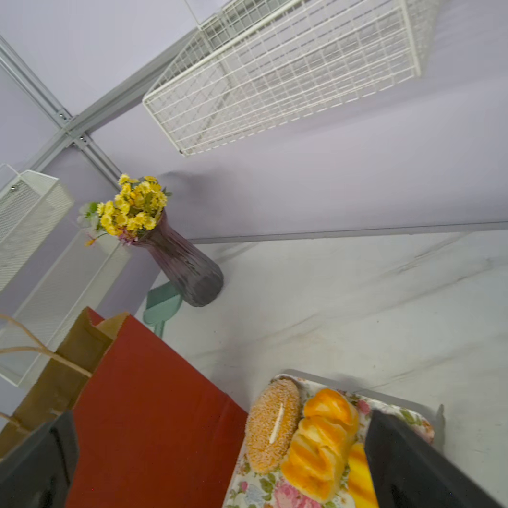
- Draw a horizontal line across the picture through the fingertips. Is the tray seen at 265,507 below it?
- Yes.
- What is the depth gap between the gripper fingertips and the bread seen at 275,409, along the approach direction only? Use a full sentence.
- The approach depth from the fingertips to the bread seen at 275,409 is about 230mm.
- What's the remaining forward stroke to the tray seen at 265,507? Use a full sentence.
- Only counting the approach direction, the tray seen at 265,507 is forward of the fingertip plane by 166mm.
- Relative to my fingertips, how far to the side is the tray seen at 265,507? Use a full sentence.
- Relative to the jaws, the side-to-side position of the tray seen at 265,507 is 59mm right.
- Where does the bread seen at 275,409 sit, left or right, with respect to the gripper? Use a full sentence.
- Relative to my fingers, the bread seen at 275,409 is on my right.
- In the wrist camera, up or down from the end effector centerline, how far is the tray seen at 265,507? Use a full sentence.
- In the gripper's frame, the tray seen at 265,507 sits relative to its pointing line, up or down, at 360mm down.
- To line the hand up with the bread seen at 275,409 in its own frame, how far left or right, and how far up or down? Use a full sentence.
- Aligning the claw with the bread seen at 275,409 in the gripper frame takes 74mm right and 274mm down.
